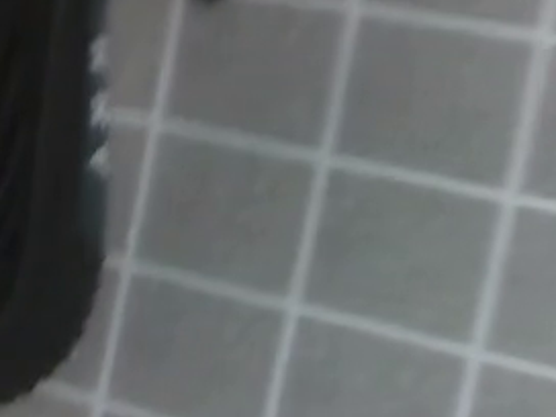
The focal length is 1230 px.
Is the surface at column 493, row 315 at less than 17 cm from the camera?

no

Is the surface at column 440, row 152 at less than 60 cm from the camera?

yes

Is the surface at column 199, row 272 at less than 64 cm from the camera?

yes

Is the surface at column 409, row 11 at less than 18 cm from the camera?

no

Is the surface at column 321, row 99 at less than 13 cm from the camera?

no

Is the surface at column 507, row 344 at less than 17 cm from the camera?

no

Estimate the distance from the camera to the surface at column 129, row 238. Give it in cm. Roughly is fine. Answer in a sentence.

It's roughly 33 cm from the lens.

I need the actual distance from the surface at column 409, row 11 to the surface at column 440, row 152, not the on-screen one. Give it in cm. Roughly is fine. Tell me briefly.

Somewhere around 4 cm.

